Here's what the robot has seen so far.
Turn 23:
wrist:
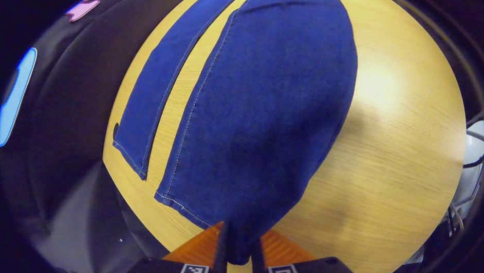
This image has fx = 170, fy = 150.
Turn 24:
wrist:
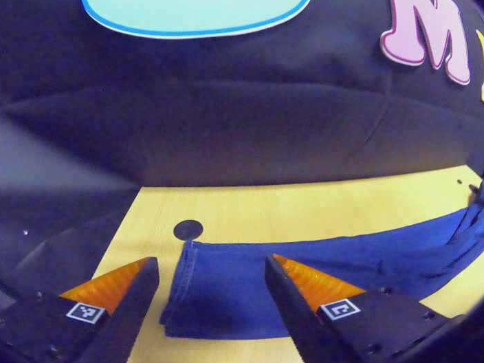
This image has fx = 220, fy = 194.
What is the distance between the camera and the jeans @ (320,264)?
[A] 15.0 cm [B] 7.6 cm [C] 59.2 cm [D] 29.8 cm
D
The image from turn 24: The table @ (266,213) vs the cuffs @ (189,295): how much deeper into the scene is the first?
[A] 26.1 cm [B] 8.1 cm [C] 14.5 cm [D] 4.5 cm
C
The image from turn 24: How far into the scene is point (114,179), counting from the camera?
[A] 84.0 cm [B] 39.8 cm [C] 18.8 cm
B
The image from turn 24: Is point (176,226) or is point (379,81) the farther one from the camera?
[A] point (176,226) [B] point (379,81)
A
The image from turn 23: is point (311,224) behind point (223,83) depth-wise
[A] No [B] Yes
A
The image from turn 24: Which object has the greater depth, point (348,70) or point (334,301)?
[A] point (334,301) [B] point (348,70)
B
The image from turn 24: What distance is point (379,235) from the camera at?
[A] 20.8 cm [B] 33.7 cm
B
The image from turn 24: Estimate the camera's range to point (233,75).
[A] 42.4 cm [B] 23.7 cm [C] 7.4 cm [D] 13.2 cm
B
